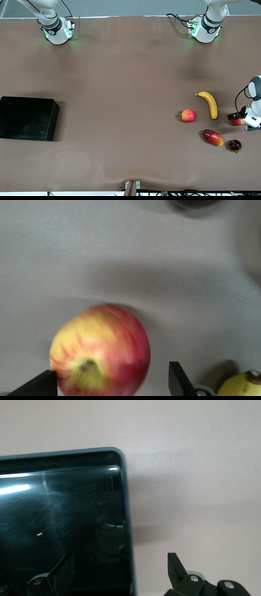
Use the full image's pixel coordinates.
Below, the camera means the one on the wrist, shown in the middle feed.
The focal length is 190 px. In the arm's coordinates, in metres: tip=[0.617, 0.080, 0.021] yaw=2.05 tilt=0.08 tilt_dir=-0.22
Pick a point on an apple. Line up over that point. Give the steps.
Apple: at (100, 357)
Spot straight below the gripper: (112, 371)
Error right in the image ≈ -0.003 m
Error up in the image ≈ 0.029 m
Image right, in the arm's axes = (cos(yaw), sin(yaw)) = (cos(2.05), sin(2.05)) = (-0.461, 0.887)
Image up, in the arm's axes = (-sin(yaw), cos(yaw)) = (-0.887, -0.461)
Move = error right × image right + error up × image up = -0.003 × (-0.461, 0.887) + 0.029 × (-0.887, -0.461) = (-0.024, -0.016) m
Target = tip + move = (0.617, 0.080) + (-0.024, -0.016) = (0.593, 0.064) m
Distance to move = √((-0.024)² + (-0.016)²) = 0.029 m
Lined up before moving (within 0.02 m)? 0.029 ≥ 0.02, so no
